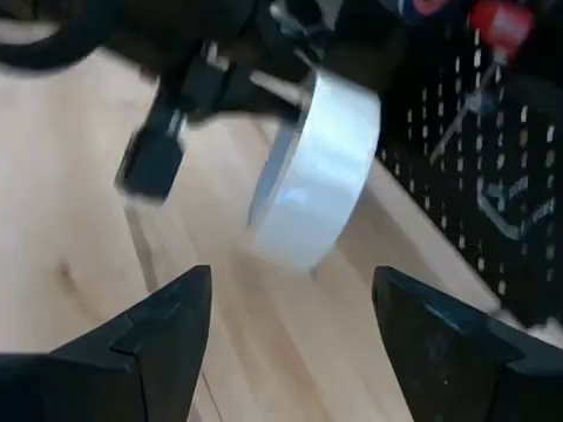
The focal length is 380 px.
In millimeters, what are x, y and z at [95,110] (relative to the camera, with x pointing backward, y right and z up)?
(-380, -193, 104)

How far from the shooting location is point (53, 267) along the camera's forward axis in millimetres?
251

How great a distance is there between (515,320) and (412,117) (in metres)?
0.208

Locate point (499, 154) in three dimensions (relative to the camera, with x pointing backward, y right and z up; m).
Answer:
(-0.328, 0.181, 0.048)

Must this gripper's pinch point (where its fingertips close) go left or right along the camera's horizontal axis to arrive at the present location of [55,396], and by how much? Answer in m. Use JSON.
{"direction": "left", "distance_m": 0.025}

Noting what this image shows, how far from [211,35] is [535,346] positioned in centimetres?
17.7

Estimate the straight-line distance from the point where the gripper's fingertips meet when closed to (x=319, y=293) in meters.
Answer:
0.210

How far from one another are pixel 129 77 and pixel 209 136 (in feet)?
0.433

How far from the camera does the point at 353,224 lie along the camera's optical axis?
0.387m

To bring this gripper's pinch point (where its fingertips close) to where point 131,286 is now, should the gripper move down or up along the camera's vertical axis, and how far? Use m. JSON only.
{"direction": "down", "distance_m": 0.035}

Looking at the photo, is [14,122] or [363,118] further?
[14,122]

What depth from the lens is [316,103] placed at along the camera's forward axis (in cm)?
18.6

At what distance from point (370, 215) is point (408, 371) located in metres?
0.328

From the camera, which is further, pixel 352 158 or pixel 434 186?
pixel 434 186

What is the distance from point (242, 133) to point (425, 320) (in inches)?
15.02

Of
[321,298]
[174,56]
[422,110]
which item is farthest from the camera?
[422,110]

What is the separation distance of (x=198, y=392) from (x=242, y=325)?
0.181 ft

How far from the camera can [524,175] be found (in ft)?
1.029

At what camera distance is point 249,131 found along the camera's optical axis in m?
0.442

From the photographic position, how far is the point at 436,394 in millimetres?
76

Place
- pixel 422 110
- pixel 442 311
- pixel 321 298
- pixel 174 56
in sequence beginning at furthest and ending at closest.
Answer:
pixel 422 110 > pixel 321 298 > pixel 174 56 > pixel 442 311

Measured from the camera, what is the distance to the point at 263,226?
0.190 meters

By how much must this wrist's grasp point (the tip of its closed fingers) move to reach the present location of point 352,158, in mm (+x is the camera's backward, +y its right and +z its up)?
(-75, 31, 44)

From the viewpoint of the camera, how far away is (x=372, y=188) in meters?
0.442

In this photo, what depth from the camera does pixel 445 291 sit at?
0.363 metres

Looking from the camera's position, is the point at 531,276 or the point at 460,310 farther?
the point at 531,276

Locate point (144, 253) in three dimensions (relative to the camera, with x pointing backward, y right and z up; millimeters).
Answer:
(-283, -105, -33)
